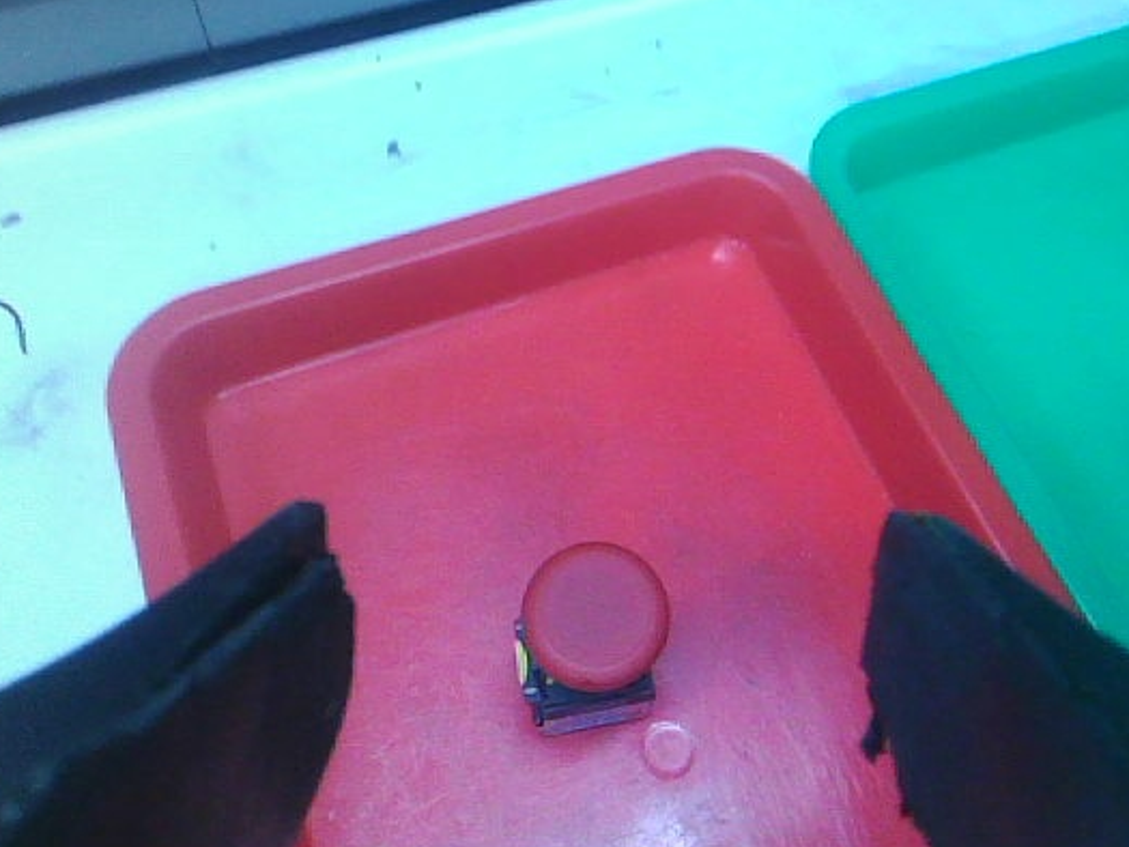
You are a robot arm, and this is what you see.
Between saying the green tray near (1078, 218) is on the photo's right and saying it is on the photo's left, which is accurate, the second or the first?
The first
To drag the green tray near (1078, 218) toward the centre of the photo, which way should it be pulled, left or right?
Left
